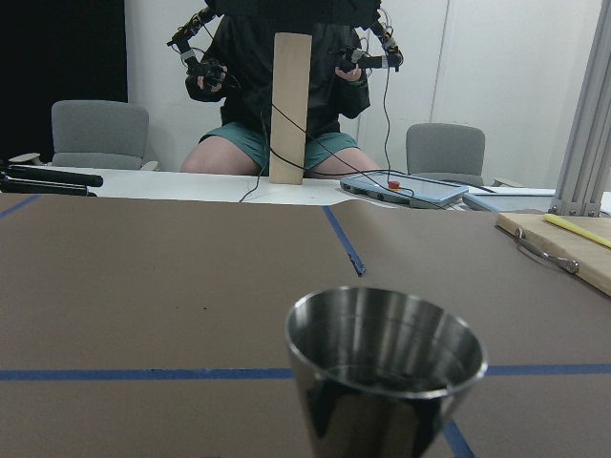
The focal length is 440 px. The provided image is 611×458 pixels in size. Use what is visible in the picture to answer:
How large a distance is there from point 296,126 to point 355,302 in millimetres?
1135

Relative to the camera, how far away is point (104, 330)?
31.2 cm

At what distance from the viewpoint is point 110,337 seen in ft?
0.999

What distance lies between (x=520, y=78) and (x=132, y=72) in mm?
2173

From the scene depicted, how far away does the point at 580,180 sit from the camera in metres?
0.663

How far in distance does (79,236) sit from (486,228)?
509 millimetres

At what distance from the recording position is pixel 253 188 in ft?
3.901

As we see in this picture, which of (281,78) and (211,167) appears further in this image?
(211,167)

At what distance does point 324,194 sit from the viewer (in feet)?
3.889

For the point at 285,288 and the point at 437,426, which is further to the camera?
the point at 285,288

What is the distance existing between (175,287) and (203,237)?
0.425 feet

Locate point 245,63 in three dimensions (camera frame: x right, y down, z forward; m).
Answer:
(-0.200, -0.559, 1.477)

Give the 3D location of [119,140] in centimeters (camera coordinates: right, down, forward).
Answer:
(-88.7, -43.3, 211.5)

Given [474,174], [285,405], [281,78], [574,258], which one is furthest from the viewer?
[474,174]

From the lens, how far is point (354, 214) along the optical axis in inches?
24.69

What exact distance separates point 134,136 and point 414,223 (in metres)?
1.841

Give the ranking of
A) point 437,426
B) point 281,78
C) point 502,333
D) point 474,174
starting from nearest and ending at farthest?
point 437,426 → point 502,333 → point 281,78 → point 474,174

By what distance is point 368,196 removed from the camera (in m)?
1.189

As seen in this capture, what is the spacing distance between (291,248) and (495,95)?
8.308ft

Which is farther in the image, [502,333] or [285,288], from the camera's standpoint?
[285,288]

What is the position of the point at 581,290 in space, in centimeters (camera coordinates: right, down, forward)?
(26.9, 5.8, 43.2)

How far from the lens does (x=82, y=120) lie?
6.812 ft

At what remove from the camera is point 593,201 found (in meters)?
0.677
